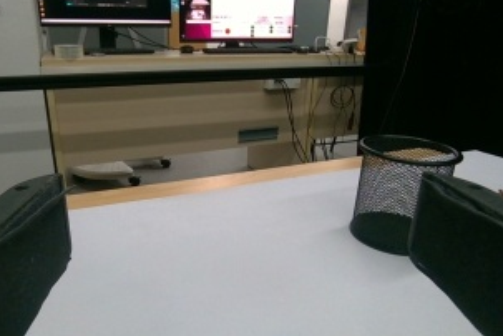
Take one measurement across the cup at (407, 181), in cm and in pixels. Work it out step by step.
Real span ≈ 12.6 cm
Endpoints: (398, 255), (413, 136)
Span in pixels = √((413 - 398)² + (255 - 136)²) = 120 px
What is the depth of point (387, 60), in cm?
141.2
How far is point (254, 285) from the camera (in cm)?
30.5
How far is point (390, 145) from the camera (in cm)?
38.1
